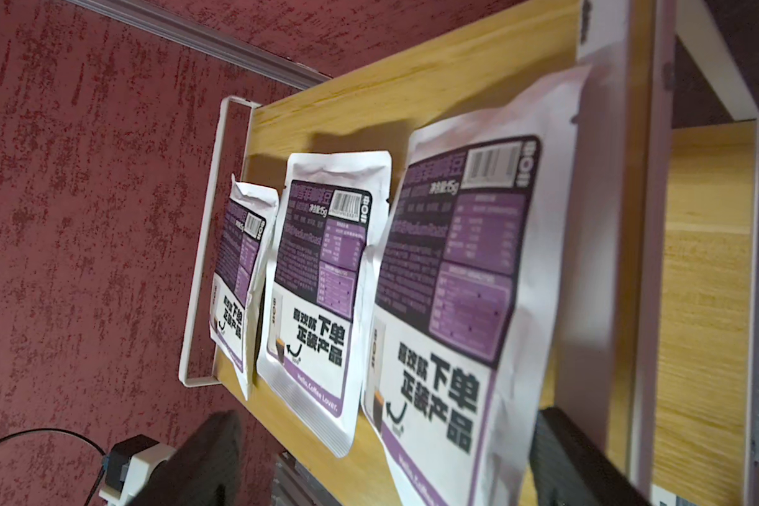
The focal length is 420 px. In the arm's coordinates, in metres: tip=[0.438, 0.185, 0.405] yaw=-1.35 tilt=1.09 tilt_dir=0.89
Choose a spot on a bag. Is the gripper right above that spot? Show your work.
Bag: pixel (330, 225)
Spot straight below the gripper: (448, 424)
Error right in the picture ≈ -0.084 m
Error up in the picture ≈ 0.068 m
Picture right, in the arm's axes = (cos(yaw), sin(yaw)) = (cos(-1.35), sin(-1.35)) = (0.219, -0.976)
Picture up, in the arm's axes = (-sin(yaw), cos(yaw)) = (0.976, 0.219)
Move = error right · picture right + error up · picture up = -0.084 · (0.219, -0.976) + 0.068 · (0.976, 0.219) = (0.048, 0.097) m
Target = tip + move = (0.438, 0.185) + (0.048, 0.097) = (0.486, 0.282) m
Length of the move = √(0.048² + 0.097²) = 0.108 m
Lined up (within 0.02 m)? 0.108 ≥ 0.02, so no
